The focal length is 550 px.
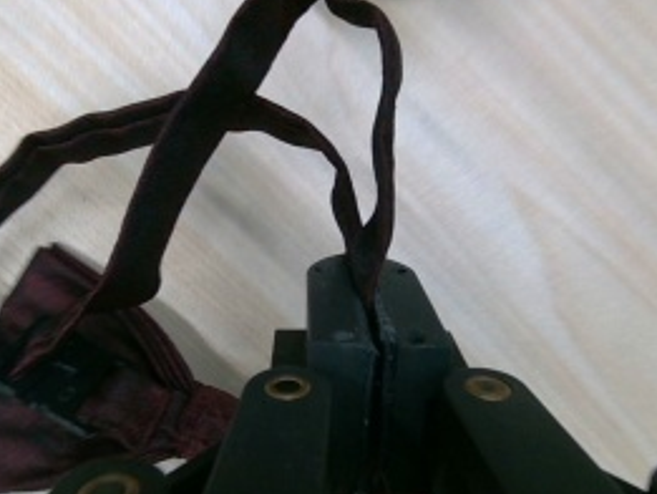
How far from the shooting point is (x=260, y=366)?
5.55 inches

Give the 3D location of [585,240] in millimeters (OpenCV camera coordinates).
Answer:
(74, -2, 161)

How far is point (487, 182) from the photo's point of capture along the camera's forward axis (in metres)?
0.16

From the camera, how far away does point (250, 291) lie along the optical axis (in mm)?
142

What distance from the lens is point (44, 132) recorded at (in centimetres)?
13.4

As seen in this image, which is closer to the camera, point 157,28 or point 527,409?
point 527,409

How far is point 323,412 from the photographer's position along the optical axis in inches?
2.68

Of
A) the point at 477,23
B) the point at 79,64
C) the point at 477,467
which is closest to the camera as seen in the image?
the point at 477,467

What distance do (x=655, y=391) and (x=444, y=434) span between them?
12.1cm

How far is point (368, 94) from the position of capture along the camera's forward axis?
0.495 ft

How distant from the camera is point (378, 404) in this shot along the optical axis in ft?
0.27

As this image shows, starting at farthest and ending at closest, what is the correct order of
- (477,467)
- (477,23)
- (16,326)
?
(477,23)
(16,326)
(477,467)

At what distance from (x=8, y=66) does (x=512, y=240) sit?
140 millimetres

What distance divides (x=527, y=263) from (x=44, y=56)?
139 mm

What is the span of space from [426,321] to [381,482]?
2.6 cm

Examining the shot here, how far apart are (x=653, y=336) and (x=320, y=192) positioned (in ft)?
0.35

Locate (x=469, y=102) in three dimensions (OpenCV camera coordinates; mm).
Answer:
(39, -41, 156)

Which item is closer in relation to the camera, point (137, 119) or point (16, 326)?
point (16, 326)

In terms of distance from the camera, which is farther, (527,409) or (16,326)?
(16,326)

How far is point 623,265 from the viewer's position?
6.39 inches

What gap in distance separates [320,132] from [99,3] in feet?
0.21

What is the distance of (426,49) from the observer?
6.09 inches

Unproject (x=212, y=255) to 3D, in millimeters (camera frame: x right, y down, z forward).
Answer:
(-30, 2, 141)
